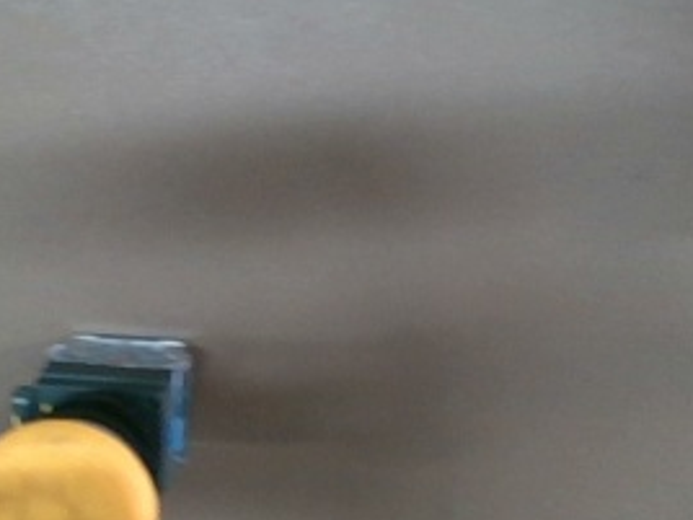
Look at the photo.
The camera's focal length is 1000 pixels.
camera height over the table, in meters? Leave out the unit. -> 0.264
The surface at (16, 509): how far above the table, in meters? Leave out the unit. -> 0.080
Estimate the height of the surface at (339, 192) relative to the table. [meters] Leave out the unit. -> 0.000
